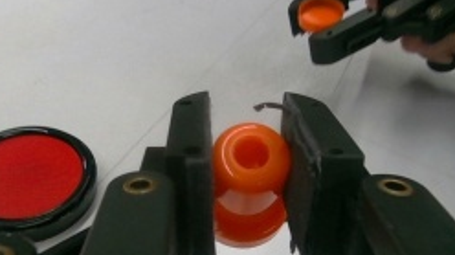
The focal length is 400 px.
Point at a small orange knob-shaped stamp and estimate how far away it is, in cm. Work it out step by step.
Position in the image: (252, 158)
Edges: (251, 123), (251, 244)
Apparent size = 244 - 123 = 121 px
Real size ~ 3.0 cm
Distance = focal length * real size / apparent size = 400 * 3.0 / 121 = 9.9 cm
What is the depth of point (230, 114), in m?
0.27
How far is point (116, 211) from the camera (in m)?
0.06
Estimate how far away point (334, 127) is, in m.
0.09
